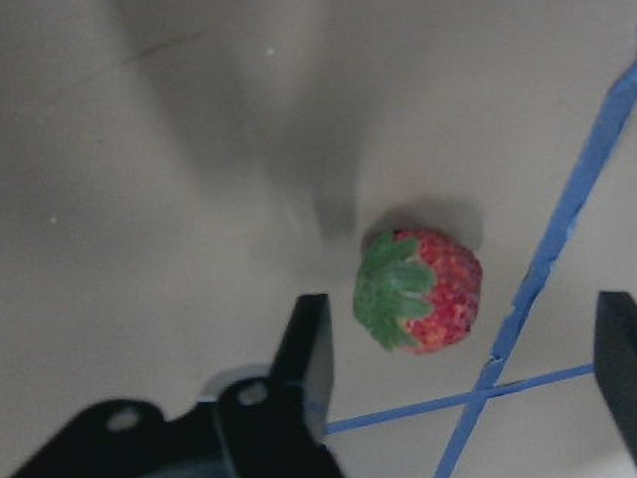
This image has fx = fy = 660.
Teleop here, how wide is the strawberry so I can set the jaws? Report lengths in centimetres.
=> 3.1
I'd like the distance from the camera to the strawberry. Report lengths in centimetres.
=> 15.7
